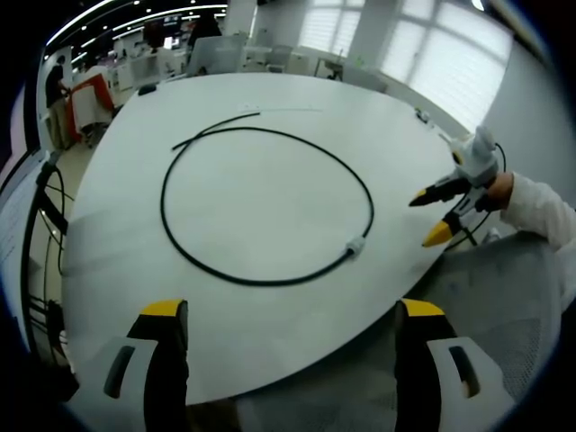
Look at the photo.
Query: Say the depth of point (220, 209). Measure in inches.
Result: 10.5 inches from the camera.
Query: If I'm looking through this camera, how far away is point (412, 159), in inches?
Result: Depth: 20.6 inches.
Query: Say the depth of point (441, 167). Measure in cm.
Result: Depth: 58.1 centimetres.
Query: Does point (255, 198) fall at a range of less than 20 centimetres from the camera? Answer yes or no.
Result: No
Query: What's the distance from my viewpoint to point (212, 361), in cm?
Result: Around 14.6 centimetres.
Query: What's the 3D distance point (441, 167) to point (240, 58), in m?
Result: Around 1.408 metres.
